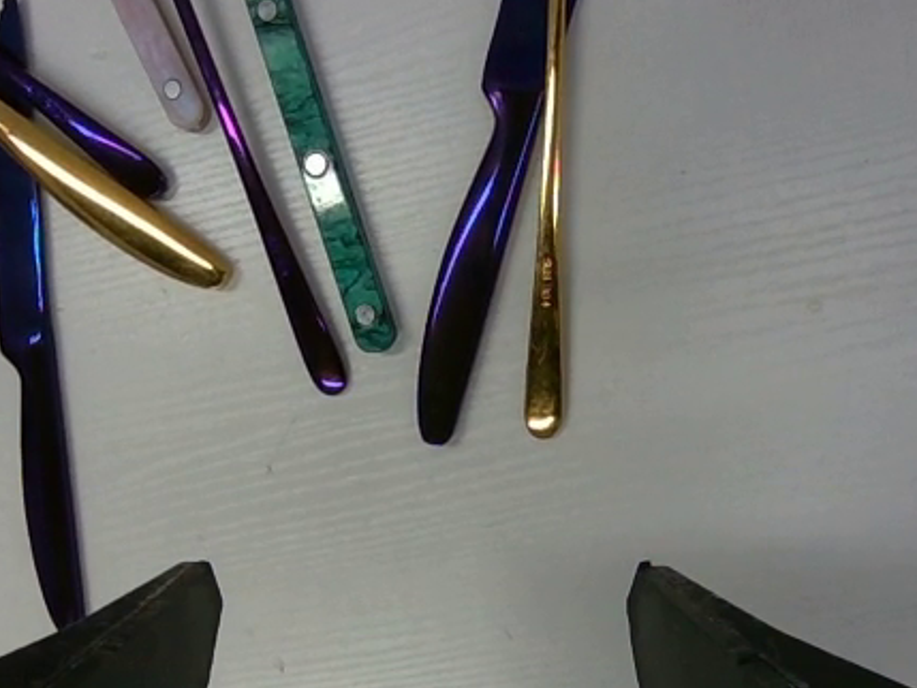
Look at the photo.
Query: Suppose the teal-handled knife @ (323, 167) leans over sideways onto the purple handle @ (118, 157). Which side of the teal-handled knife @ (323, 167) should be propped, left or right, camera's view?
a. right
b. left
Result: b.
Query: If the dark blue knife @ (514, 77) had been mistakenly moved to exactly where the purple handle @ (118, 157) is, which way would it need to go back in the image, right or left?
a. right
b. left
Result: a.
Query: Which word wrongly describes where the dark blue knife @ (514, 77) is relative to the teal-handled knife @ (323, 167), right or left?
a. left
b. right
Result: a.
